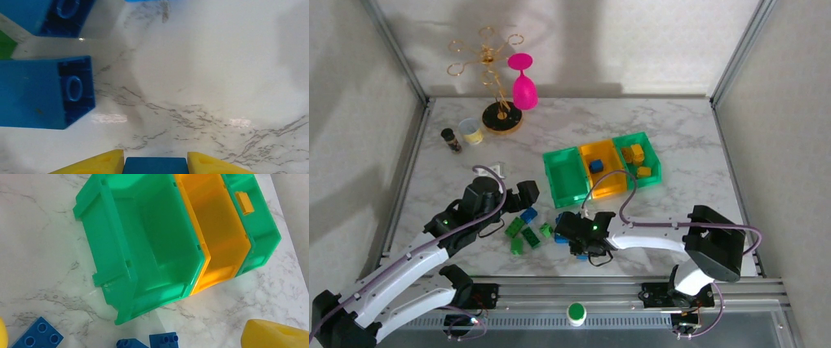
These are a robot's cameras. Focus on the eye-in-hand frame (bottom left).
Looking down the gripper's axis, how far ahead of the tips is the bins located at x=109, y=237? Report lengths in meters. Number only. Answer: 0.167
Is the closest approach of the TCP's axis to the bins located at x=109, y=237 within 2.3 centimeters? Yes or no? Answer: No
